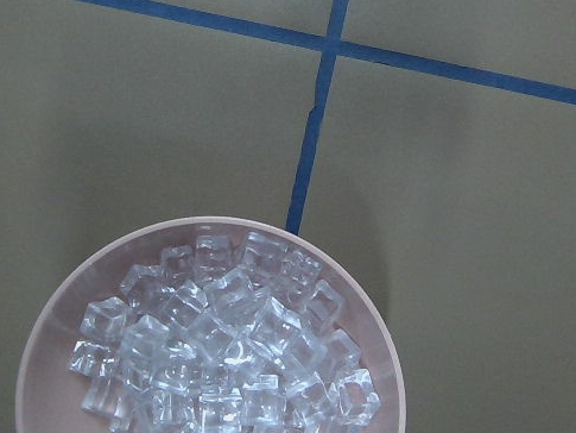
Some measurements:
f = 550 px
The spot at column 138, row 383 — depth? (Unit: m) Leave out the unit. 0.330
Give me the depth of the spot at column 187, row 167. (Unit: m) Leave out the unit. 0.376
the depth at the spot at column 27, row 68? (Unit: m) Leave out the unit. 0.370
